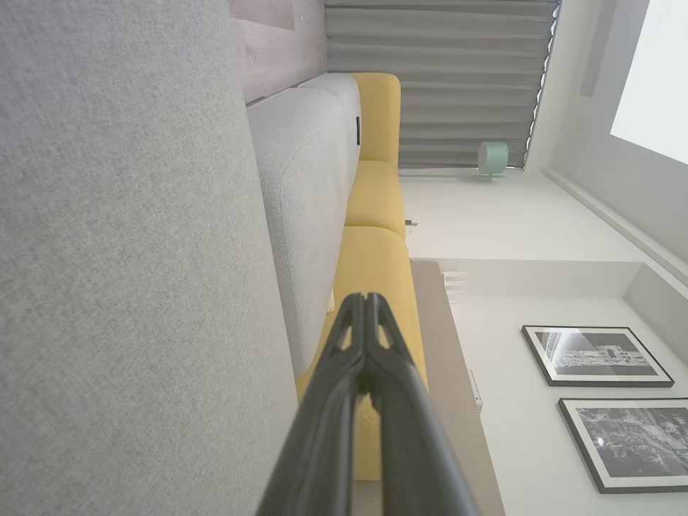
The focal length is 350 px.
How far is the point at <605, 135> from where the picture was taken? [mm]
2799
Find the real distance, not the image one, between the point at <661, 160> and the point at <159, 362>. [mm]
3102
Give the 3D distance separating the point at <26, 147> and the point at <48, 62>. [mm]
37
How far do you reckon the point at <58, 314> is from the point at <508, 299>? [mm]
2388
